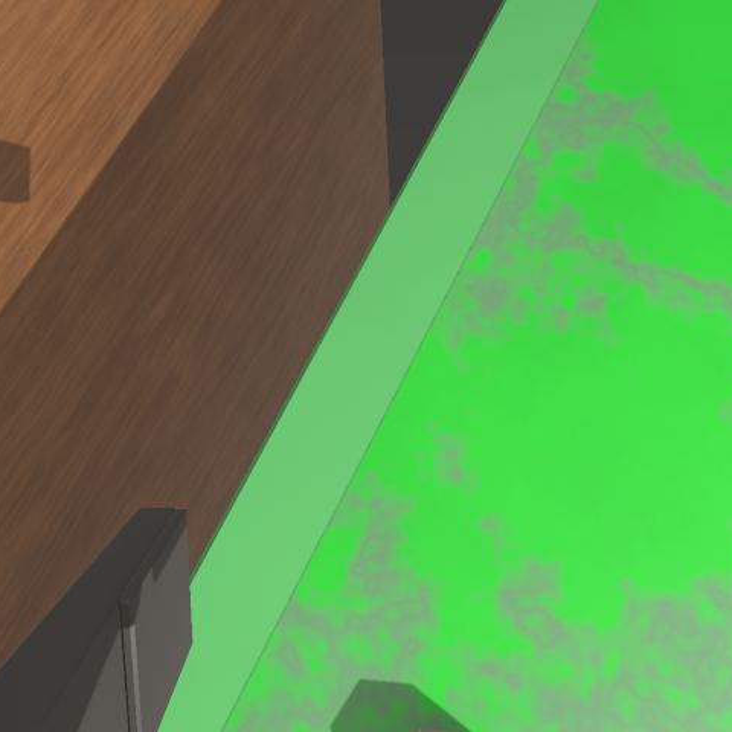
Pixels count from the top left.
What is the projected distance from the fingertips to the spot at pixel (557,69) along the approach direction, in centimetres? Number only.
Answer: 20
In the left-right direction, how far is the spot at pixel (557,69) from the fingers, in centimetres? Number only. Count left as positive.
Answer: -6
